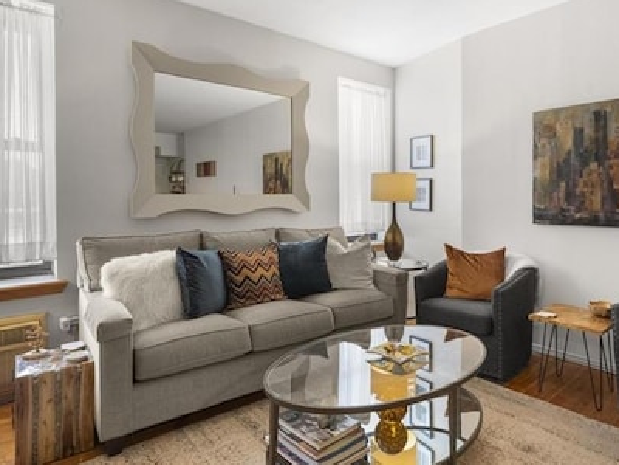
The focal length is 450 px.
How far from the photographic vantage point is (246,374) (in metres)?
2.66

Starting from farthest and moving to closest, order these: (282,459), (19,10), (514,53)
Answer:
1. (514,53)
2. (19,10)
3. (282,459)

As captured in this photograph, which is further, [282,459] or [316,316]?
[316,316]

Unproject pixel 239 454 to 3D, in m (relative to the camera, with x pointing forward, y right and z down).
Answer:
(2.23, -0.32, 1.04)

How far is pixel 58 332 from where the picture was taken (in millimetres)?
2981

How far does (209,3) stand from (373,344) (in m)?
2.70

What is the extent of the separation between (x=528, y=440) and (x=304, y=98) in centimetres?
307

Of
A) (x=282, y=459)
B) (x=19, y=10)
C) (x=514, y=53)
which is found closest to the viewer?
(x=282, y=459)

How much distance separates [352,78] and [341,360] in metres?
3.09

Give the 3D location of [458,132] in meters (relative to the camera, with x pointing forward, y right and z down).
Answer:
(4.03, 1.39, -0.93)

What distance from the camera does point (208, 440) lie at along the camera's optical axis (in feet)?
7.79

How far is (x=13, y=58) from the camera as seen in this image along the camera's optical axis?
2762 millimetres

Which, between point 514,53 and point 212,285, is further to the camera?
point 514,53

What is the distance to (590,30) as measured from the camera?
297cm

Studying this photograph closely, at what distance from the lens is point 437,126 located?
4.25 meters

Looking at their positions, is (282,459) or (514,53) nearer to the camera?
(282,459)

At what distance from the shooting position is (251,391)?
8.85 feet

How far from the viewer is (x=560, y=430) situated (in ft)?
7.59

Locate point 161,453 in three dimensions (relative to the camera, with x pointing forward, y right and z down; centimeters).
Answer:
(229, -69, 104)

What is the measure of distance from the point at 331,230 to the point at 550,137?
6.23 feet

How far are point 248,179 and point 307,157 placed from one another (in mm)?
623

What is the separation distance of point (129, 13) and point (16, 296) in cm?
195

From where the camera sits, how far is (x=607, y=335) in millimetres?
3101
